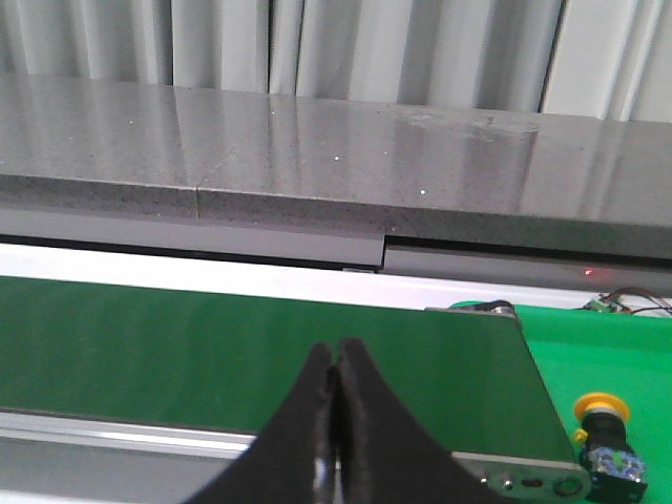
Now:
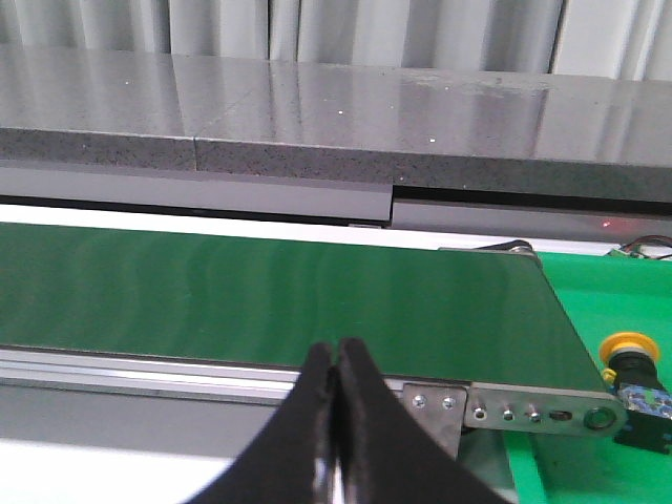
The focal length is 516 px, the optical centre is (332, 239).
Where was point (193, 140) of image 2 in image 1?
[196, 190]
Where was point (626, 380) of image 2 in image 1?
[596, 441]
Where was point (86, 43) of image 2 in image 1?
[90, 74]
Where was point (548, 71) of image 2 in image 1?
[538, 109]
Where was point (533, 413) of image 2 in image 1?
[507, 481]
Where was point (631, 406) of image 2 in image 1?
[600, 468]
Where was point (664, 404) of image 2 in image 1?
[630, 466]
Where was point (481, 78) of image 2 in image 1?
[473, 117]
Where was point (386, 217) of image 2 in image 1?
[379, 263]
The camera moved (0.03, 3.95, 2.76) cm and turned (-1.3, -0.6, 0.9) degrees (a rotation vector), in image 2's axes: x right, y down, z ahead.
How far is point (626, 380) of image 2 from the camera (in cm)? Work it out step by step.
In image 1: (596, 441)
Lens distortion: small
With the camera's turn undone = (596, 441) rotated by (1.3, 0.6, -0.9) degrees = (604, 424)
Disparity in y = 424 - 380 = 44 px
Pixels from centre = 424 - 239 = 185 px
Depth = (focal length · move down - pixels from centre · move ahead) / disparity = (516 · 3.95 - 185 · 2.76) / 44 = (2038.2 - 510.6) / 44 = 1527.6 / 44 = 34.7 cm
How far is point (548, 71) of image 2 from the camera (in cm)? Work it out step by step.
In image 1: (538, 109)
Lens distortion: small
With the camera's turn undone = (538, 109) rotated by (1.3, 0.6, -0.9) degrees = (543, 93)
Disparity in y = 93 - 71 = 22 px
Pixels from centre = 93 - 239 = -146 px
Depth = (focal length · move down - pixels from centre · move ahead) / disparity = (516 · 3.95 - (-146) · 2.76) / 22 = (2038.2 - (-402.96)) / 22 = 2441.16 / 22 = 111.0 cm
